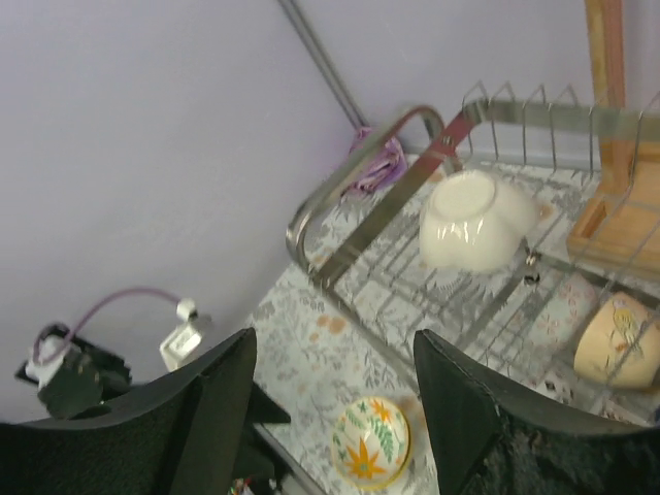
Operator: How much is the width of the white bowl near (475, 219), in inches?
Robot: To grasp the white bowl near (475, 219), the gripper must open about 3.1 inches.
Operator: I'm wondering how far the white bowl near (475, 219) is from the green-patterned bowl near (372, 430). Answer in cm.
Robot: A straight line from the green-patterned bowl near (372, 430) to the white bowl near (475, 219) would be 44.4 centimeters long.
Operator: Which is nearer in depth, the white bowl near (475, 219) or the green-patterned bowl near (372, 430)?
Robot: Out of the white bowl near (475, 219) and the green-patterned bowl near (372, 430), closest to the camera is the white bowl.
